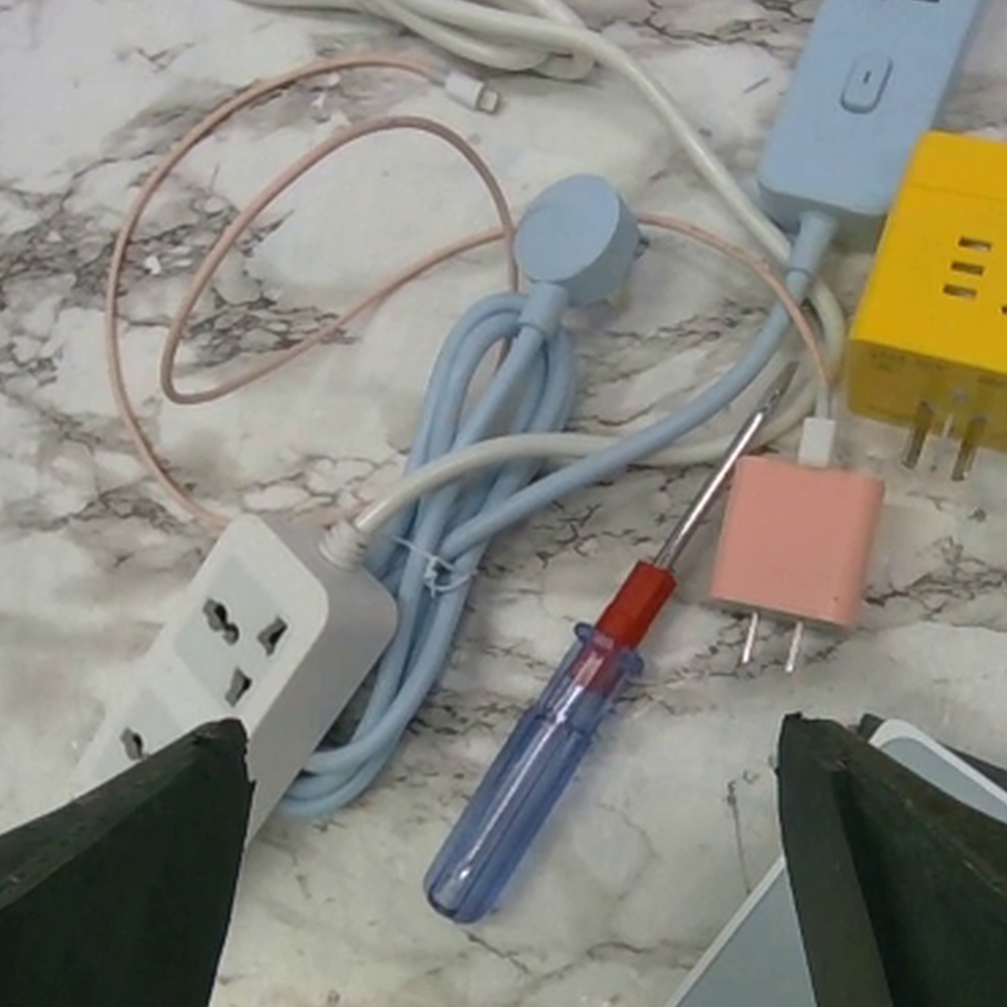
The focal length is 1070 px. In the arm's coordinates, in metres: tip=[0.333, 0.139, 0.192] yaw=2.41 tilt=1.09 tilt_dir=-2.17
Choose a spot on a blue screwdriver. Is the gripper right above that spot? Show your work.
Blue screwdriver: pixel (481, 856)
Where the gripper would land: (696, 789)
Offset right in the image ≈ -0.062 m
Offset up in the image ≈ -0.018 m
Image right, in the arm's axes = (cos(yaw), sin(yaw)) = (cos(2.41), sin(2.41)) = (-0.744, 0.668)
Image up, in the arm's axes = (-sin(yaw), cos(yaw)) = (-0.668, -0.744)
Move = offset right · image right + offset up · image up = -0.062 · (-0.744, 0.668) + (-0.018) · (-0.668, -0.744) = (0.058, -0.028) m
New position = tip + move = (0.333, 0.139) + (0.058, -0.028) = (0.391, 0.111) m
Distance to move = √(0.058² + (-0.028)²) = 0.064 m
Lined up (within 0.02 m)? 0.064 ≥ 0.02, so no
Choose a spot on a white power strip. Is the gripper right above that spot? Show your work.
White power strip: pixel (275, 633)
Where the gripper would land: (696, 789)
Offset right in the image ≈ -0.110 m
Offset up in the image ≈ 0.045 m
Image right, in the arm's axes = (cos(yaw), sin(yaw)) = (cos(2.41), sin(2.41)) = (-0.744, 0.668)
Image up, in the arm's axes = (-sin(yaw), cos(yaw)) = (-0.668, -0.744)
Move = offset right · image right + offset up · image up = -0.110 · (-0.744, 0.668) + 0.045 · (-0.668, -0.744) = (0.052, -0.107) m
New position = tip + move = (0.333, 0.139) + (0.052, -0.107) = (0.385, 0.032) m
Distance to move = √(0.052² + (-0.107)²) = 0.119 m
Lined up (within 0.02 m)? 0.119 ≥ 0.02, so no
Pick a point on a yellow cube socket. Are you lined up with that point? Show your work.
Yellow cube socket: pixel (1005, 253)
Where the gripper would land: (696, 789)
Offset right in the image ≈ 0.090 m
Offset up in the image ≈ 0.125 m
Image right, in the arm's axes = (cos(yaw), sin(yaw)) = (cos(2.41), sin(2.41)) = (-0.744, 0.668)
Image up, in the arm's axes = (-sin(yaw), cos(yaw)) = (-0.668, -0.744)
Move = offset right · image right + offset up · image up = 0.090 · (-0.744, 0.668) + 0.125 · (-0.668, -0.744) = (-0.150, -0.033) m
New position = tip + move = (0.333, 0.139) + (-0.150, -0.033) = (0.183, 0.106) m
Distance to move = √((-0.150)² + (-0.033)²) = 0.154 m
Lined up (within 0.02 m)? 0.154 ≥ 0.02, so no
